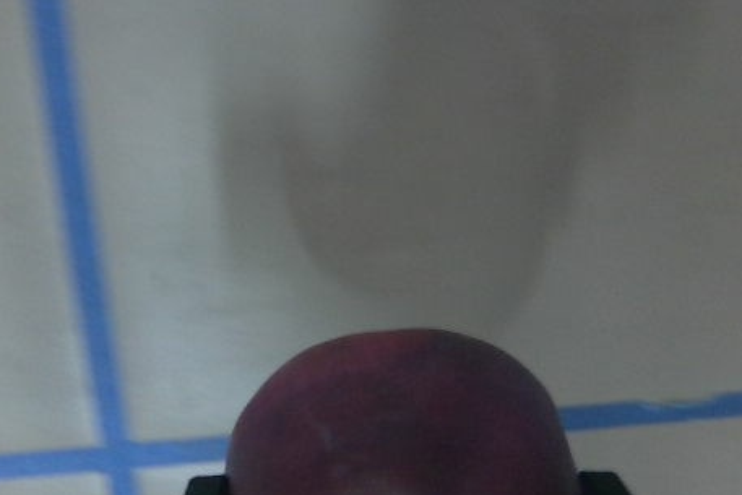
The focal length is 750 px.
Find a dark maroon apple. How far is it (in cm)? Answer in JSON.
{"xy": [400, 466], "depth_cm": 13.8}
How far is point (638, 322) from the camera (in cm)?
24.7
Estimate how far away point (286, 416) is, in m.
0.149
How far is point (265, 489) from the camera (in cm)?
14.1
